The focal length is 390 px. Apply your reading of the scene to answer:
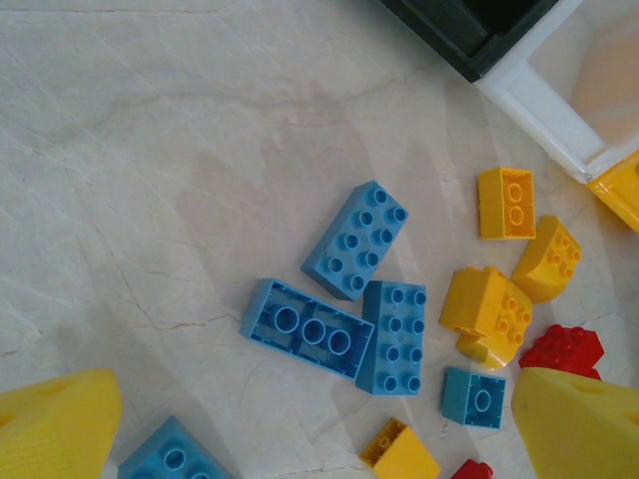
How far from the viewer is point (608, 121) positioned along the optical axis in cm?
29.9

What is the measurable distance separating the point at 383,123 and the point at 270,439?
0.200m

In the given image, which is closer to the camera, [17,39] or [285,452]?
[17,39]

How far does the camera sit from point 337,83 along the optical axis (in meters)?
0.242

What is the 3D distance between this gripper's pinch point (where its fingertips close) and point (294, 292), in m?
0.109

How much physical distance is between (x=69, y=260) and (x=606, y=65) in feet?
1.387

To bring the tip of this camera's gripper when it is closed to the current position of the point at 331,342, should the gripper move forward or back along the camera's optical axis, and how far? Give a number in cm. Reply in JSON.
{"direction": "forward", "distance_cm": 11.8}

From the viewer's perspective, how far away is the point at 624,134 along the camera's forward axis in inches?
11.09

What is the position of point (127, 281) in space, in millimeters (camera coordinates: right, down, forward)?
(-89, 20, 186)

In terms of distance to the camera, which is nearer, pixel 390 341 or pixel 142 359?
pixel 142 359

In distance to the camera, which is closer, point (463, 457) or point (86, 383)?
point (86, 383)

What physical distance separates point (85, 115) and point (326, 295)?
15.4 cm

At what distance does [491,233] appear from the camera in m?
0.267

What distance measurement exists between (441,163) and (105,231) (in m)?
0.212

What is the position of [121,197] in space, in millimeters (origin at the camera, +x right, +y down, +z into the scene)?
(-93, -21, 188)

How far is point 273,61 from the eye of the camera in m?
0.225

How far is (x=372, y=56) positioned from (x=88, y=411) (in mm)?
249

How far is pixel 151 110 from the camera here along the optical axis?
0.644ft

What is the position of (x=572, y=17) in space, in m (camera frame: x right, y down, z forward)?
(0.226, -0.195, 0.339)

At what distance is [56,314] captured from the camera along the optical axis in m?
0.173

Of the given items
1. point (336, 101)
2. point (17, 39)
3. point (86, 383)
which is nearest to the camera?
point (86, 383)

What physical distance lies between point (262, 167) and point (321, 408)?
0.459ft

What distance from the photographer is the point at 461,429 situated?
26.0cm

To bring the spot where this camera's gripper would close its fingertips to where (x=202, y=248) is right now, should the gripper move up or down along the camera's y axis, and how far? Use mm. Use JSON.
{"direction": "up", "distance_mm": 31}

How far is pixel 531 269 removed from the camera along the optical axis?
27.9cm

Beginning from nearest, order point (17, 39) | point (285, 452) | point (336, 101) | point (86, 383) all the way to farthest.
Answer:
point (86, 383)
point (17, 39)
point (285, 452)
point (336, 101)

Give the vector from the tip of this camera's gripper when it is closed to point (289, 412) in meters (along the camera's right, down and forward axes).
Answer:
(-0.014, 0.059, 0.120)
